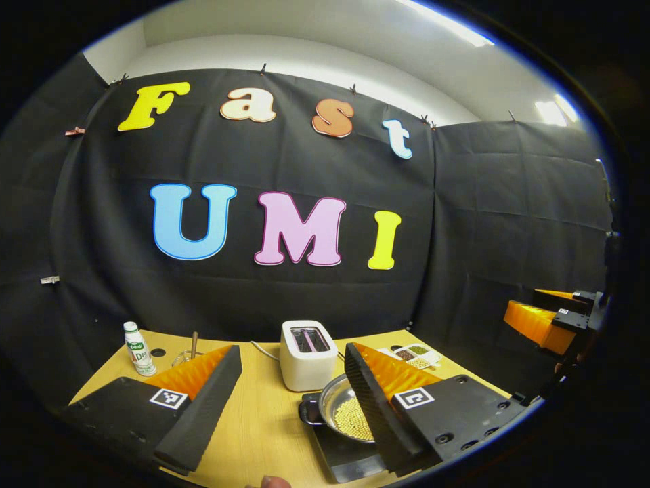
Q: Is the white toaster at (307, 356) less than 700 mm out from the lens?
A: Yes
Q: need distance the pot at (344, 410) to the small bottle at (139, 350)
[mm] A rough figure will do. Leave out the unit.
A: 528
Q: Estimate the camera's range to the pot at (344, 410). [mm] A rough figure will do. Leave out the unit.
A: 339
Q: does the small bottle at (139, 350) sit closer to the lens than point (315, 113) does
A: Yes
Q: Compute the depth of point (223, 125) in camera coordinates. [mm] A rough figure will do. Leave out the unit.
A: 700
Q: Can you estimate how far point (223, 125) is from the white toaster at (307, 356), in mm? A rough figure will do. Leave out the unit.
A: 971
